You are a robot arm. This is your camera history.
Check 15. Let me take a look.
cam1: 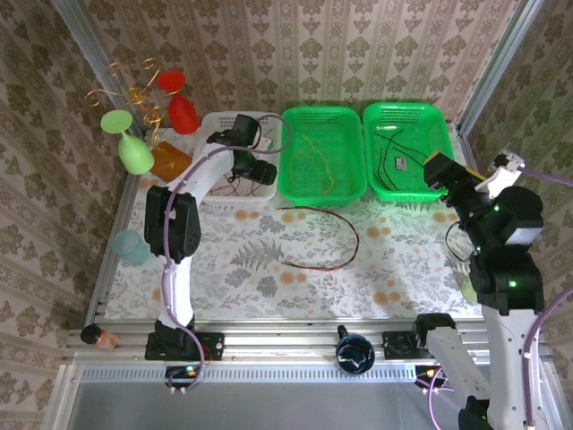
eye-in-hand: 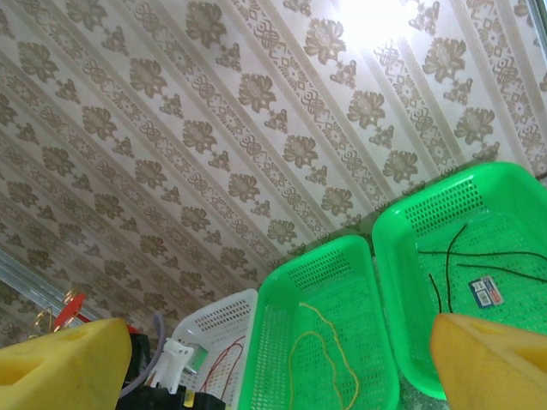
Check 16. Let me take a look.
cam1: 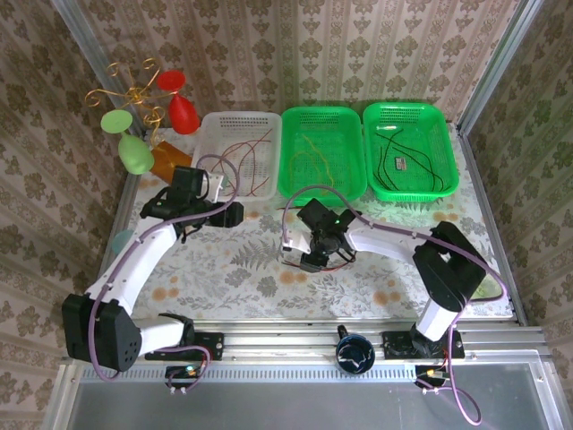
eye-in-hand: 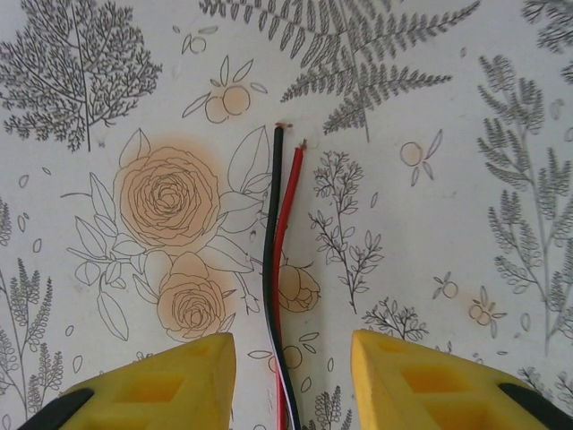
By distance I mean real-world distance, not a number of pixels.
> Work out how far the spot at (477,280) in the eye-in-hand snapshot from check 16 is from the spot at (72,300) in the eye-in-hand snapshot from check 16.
It comes to 15.2 cm.
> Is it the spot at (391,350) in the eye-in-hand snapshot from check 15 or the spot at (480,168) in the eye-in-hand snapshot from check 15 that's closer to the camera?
The spot at (391,350) in the eye-in-hand snapshot from check 15 is nearer.
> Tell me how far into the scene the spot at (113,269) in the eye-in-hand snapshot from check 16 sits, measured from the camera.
Depth: 13.1 cm.
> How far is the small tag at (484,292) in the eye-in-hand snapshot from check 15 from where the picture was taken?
The small tag at (484,292) in the eye-in-hand snapshot from check 15 sits about 51.2 cm away.
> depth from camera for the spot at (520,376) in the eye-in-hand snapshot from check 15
The depth is 6.1 cm.
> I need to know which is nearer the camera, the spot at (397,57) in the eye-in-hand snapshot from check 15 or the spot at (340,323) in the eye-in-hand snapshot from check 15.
The spot at (397,57) in the eye-in-hand snapshot from check 15 is in front.
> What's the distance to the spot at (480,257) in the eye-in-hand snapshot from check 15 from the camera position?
Approximately 56.2 cm.
